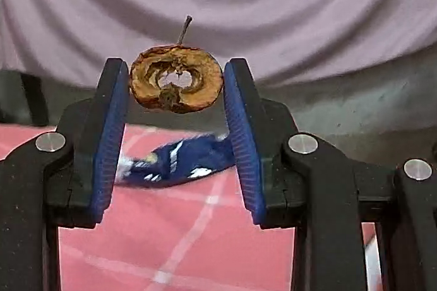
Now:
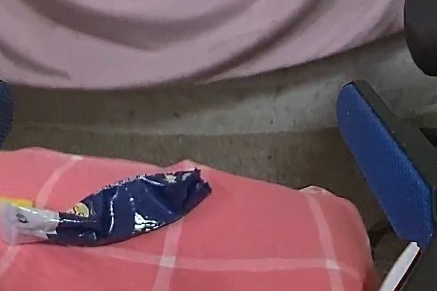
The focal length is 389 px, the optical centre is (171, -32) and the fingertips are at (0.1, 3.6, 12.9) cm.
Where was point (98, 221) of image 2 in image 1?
[162, 166]
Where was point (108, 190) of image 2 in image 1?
[172, 145]
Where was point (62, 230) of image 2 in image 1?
[134, 172]
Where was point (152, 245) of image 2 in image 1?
[202, 188]
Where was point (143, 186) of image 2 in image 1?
[202, 143]
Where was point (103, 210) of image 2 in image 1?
[166, 158]
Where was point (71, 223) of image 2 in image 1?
[141, 166]
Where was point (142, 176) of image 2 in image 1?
[201, 135]
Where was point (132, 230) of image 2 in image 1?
[189, 175]
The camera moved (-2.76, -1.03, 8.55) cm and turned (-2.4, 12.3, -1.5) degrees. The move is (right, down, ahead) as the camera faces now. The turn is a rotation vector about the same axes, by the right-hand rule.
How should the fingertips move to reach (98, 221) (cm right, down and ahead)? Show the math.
Same point in image 1: (162, 166)
Lens distortion: too large to triangulate
Depth by eye ≈ 21.0 cm
Right of the camera ≈ -4.7 cm
Down from the camera ≈ 16.4 cm
Offset = (right, down, depth) - fingertips = (-4.7, 16.4, 21.0) - (0.1, 3.6, 12.9) = (-4.8, 12.8, 8.1) cm
Would closing now pinch that exact spot? no
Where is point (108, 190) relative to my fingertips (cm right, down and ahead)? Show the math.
Same point in image 1: (172, 145)
Lens distortion: too large to triangulate
Depth by eye ≈ 23.1 cm
Right of the camera ≈ -4.3 cm
Down from the camera ≈ 15.1 cm
Offset = (right, down, depth) - fingertips = (-4.3, 15.1, 23.1) - (0.1, 3.6, 12.9) = (-4.4, 11.5, 10.2) cm
Would closing now pinch that exact spot? no
